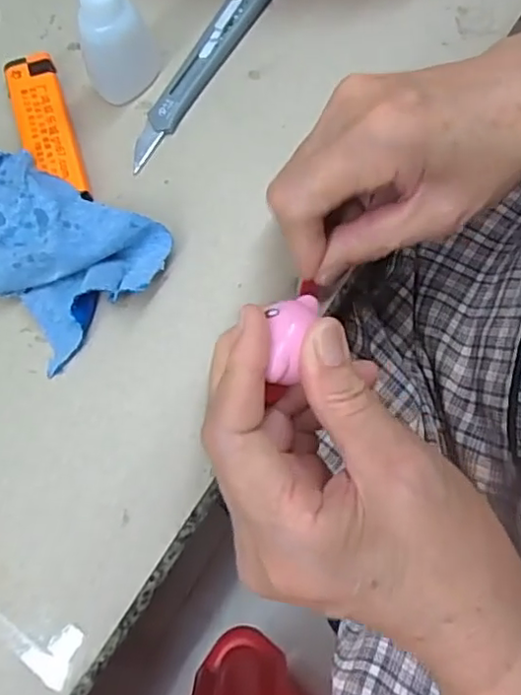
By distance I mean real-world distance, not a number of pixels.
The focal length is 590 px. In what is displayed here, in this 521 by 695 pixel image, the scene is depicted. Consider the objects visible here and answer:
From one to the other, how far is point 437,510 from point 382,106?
0.427 feet

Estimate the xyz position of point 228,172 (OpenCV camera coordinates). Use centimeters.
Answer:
(-1.5, -8.4, 26.9)

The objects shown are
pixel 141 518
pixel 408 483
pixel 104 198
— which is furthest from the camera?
pixel 104 198

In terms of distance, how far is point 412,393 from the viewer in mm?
296

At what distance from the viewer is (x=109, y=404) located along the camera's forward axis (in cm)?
25.1

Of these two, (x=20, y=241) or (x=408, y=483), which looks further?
(x=20, y=241)

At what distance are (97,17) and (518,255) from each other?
24.0 cm

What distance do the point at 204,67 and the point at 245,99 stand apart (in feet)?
0.084

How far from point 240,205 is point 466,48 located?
0.151m

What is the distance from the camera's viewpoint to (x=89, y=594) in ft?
0.782

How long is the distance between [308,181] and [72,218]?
109 mm

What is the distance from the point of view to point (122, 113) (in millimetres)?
276

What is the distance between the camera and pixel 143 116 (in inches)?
10.87

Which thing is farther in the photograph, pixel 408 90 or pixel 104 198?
pixel 104 198

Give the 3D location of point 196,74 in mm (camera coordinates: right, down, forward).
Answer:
(-32, -135, 273)

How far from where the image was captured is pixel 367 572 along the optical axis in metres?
0.185

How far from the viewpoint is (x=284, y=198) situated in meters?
0.197

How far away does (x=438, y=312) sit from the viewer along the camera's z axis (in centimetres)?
33.4

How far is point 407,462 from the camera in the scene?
0.191m

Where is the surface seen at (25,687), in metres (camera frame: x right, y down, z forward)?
(-0.079, 0.112, 0.235)

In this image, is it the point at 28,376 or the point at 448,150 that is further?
the point at 28,376

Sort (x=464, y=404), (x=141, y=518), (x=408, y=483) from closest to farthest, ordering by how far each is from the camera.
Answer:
(x=408, y=483), (x=141, y=518), (x=464, y=404)

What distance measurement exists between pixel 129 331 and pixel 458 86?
166 mm
